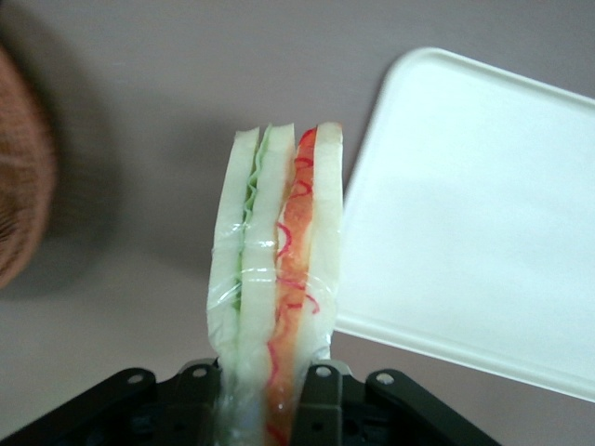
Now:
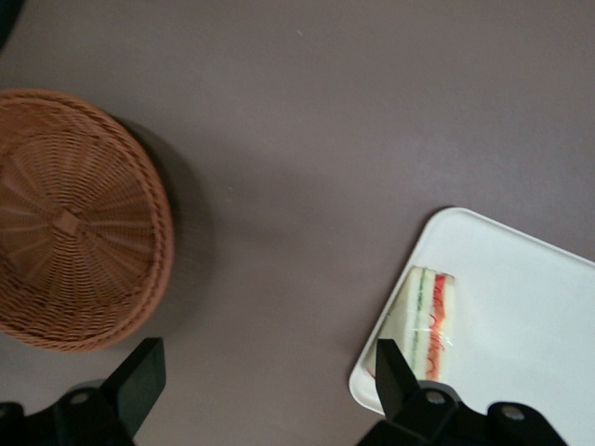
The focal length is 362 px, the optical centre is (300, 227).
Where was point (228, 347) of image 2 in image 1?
[158, 281]
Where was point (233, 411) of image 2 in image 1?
[180, 354]
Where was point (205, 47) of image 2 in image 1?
out of view
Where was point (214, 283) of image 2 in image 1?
[124, 202]
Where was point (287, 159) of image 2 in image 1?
[186, 12]
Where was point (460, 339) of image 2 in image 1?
[441, 234]
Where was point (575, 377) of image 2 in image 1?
[581, 262]
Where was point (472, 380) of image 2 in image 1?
[459, 282]
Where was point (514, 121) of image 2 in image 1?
out of view
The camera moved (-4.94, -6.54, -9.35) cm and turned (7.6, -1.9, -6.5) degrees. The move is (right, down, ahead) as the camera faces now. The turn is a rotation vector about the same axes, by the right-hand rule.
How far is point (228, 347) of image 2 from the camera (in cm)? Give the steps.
Same point in image 1: (158, 281)
Lens distortion: small
Without the rotation = (158, 281) rotated by (-7.6, 1.9, 6.5) degrees = (160, 314)
Parallax in x = 160 - 228 = -68 px
Pixels from centre = 160 - 300 = -140 px
Depth = (focal length * move right - pixels from centre * move ahead) / parallax = (362 * (-4.94) - (-140) * (-9.35)) / (-68) = (-1788.28 - 1309) / (-68) = -3097.28 / (-68) = 45.5 cm
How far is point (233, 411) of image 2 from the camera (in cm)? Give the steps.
Same point in image 1: (180, 354)
Lens distortion: small
Without the rotation = (180, 354) rotated by (-7.6, 1.9, 6.5) degrees = (170, 394)
Parallax in x = 170 - 233 = -63 px
Pixels from centre = 170 - 300 = -130 px
Depth = (focal length * move right - pixels from centre * move ahead) / parallax = (362 * (-4.94) - (-130) * (-9.35)) / (-63) = (-1788.28 - 1215.5) / (-63) = -3003.78 / (-63) = 47.7 cm
